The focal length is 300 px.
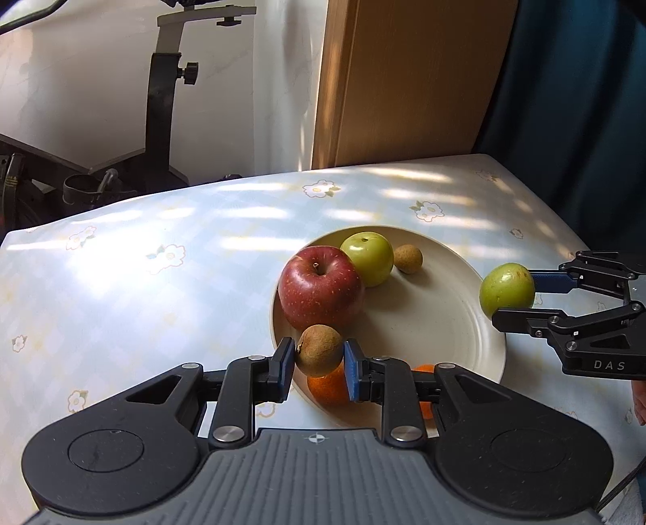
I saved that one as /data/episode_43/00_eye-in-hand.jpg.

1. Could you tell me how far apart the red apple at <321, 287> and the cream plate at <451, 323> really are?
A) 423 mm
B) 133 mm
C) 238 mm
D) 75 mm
B)
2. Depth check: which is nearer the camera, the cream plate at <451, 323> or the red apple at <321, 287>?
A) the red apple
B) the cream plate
A)
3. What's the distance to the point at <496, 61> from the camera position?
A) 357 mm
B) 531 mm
A)
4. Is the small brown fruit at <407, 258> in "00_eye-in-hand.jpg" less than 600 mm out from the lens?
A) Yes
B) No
A)
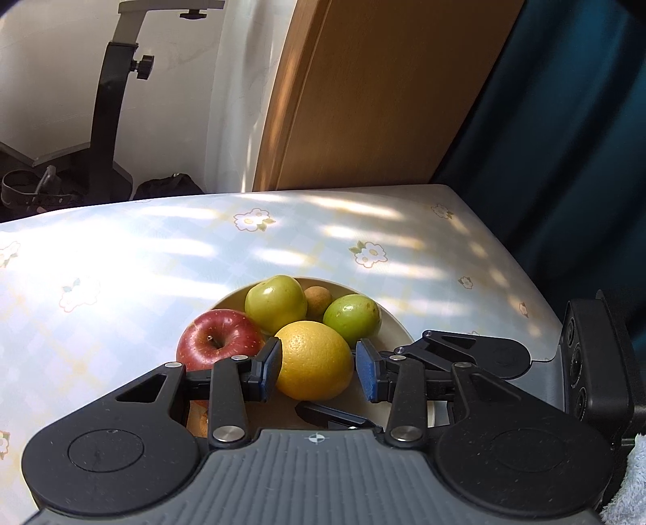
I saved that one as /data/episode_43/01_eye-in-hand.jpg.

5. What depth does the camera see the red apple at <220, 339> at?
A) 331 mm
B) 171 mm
B)
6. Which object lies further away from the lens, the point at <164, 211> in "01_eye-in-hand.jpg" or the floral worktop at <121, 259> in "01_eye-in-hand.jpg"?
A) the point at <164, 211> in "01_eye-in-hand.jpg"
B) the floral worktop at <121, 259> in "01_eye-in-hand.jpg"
A)
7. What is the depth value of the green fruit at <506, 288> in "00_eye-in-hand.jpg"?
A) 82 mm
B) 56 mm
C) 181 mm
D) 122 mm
C)
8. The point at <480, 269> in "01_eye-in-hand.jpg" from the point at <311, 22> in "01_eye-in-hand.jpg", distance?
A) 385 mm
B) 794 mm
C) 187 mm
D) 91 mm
A)
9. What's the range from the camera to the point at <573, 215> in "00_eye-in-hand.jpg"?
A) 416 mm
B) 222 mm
A)
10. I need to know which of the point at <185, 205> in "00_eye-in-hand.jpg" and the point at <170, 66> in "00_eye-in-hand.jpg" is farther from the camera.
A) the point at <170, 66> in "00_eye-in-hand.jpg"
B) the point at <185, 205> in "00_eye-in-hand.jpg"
A)
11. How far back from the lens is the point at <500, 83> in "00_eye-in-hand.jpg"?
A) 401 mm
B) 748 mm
A)
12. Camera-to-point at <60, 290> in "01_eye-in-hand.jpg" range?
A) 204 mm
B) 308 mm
A)
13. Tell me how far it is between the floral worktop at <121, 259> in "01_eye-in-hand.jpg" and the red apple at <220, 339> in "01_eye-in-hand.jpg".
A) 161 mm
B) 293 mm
A)
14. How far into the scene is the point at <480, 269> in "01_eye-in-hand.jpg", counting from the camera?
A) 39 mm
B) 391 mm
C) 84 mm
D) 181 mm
B)
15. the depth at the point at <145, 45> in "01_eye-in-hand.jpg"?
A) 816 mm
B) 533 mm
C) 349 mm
B)
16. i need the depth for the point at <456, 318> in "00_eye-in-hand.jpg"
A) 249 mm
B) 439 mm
A)
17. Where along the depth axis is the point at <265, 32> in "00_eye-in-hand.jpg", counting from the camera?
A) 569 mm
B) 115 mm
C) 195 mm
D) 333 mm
A)
